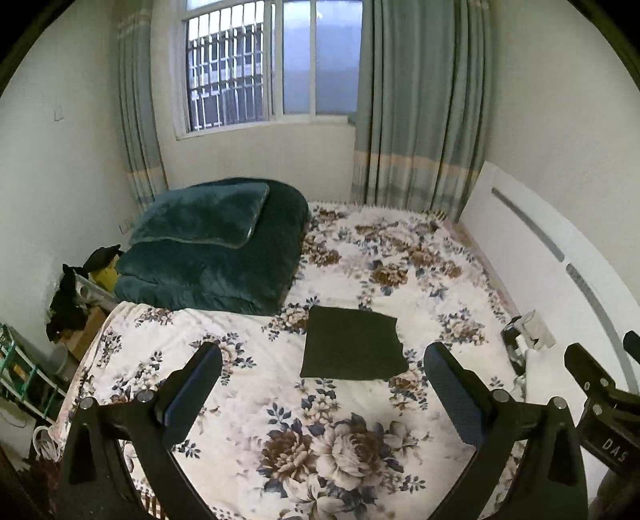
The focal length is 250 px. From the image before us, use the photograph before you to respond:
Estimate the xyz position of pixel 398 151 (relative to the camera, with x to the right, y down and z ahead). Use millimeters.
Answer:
(493, -795, 1412)

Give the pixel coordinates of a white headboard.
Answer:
(560, 272)

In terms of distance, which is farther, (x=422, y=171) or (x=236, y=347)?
(x=422, y=171)

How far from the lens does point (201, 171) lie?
158.9 cm

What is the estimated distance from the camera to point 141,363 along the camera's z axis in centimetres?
59.7

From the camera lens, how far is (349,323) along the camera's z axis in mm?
813

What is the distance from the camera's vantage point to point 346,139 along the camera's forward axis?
1468 mm

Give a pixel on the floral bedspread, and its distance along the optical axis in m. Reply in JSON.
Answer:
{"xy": [280, 400], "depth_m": 0.578}

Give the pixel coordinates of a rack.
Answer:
[24, 372]

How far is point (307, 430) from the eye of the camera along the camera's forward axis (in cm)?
50.9

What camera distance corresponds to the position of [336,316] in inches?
32.79

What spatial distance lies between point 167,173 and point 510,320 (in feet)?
8.081

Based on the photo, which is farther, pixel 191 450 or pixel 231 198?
pixel 231 198

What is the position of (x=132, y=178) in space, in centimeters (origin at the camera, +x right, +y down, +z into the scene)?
(-166.6, -80.9, 150.2)

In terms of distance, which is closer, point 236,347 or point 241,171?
point 236,347

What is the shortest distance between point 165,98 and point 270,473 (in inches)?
87.70

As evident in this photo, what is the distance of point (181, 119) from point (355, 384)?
2.081 m

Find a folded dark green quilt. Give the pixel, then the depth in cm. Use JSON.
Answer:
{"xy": [212, 244], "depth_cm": 86.0}

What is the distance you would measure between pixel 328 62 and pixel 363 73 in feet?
1.006

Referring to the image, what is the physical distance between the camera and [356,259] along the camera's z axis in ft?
3.558

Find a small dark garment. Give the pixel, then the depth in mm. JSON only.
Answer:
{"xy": [352, 344], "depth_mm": 746}

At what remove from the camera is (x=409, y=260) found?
1.090 m
